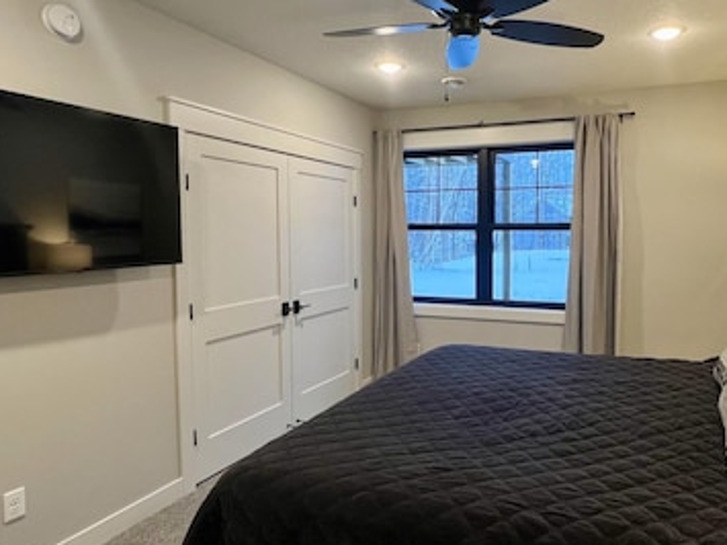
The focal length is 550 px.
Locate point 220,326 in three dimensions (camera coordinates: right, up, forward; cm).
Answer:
(-81, -32, 344)

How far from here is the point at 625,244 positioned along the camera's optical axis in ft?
13.2

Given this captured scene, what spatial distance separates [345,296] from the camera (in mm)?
4662

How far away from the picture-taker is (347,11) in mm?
2766

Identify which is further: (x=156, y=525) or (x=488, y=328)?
(x=488, y=328)

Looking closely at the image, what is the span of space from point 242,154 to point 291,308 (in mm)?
1120

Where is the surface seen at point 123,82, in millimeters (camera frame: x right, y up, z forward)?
(-1112, 914, 2832)

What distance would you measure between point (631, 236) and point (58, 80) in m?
3.74

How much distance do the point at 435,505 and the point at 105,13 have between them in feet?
8.62

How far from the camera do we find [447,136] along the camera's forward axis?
470 centimetres

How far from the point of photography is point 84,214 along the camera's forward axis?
2.58 meters

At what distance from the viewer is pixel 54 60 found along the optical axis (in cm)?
255

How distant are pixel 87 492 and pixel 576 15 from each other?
328 centimetres

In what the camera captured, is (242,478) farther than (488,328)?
No

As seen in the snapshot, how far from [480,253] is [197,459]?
2769mm

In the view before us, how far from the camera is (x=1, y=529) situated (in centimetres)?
244

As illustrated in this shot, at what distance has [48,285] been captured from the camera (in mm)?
2565

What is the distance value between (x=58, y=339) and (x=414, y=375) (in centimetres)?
155

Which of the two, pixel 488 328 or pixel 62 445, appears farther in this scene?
pixel 488 328

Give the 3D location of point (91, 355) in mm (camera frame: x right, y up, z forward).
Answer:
(-1205, -376, 2746)

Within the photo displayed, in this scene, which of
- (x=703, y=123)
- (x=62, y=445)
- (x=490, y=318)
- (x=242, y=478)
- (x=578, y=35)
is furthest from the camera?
(x=490, y=318)

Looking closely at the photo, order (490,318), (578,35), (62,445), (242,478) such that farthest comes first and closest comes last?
(490,318), (62,445), (578,35), (242,478)

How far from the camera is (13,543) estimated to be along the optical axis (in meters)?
2.48
